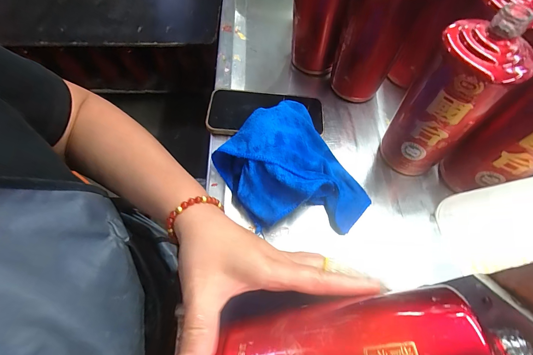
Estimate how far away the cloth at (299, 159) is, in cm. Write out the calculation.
Edges: (254, 110), (343, 234)
Actual size ≈ 17.9 cm
Size in the image = √((343 − 254)² + (234 − 110)²) = 153 px
Focal length ≈ 280 px
Depth = focal length × actual size ÷ size in the image = 280 × 17.9 ÷ 153 = 32.8 cm
